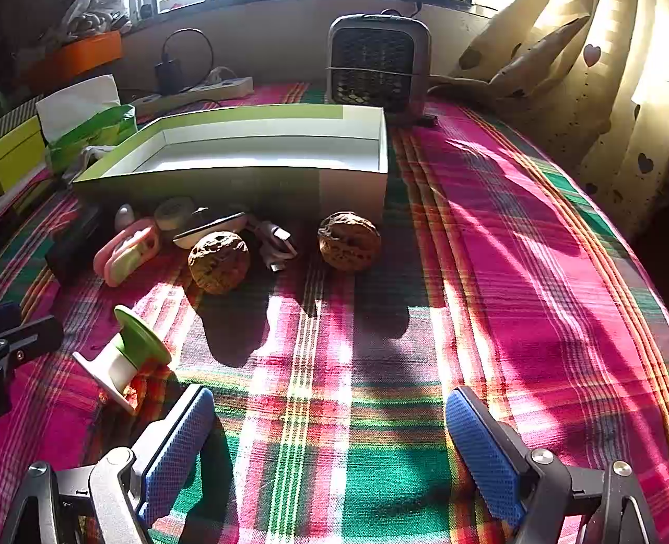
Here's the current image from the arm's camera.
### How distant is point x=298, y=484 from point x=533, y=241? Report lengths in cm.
20.6 cm

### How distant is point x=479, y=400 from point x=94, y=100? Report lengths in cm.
51.9 cm

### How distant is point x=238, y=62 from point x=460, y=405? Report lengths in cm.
73.9 cm

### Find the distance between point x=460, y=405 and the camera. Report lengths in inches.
3.8 in

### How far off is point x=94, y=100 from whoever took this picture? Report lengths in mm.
304 mm

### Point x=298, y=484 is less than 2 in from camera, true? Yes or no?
No

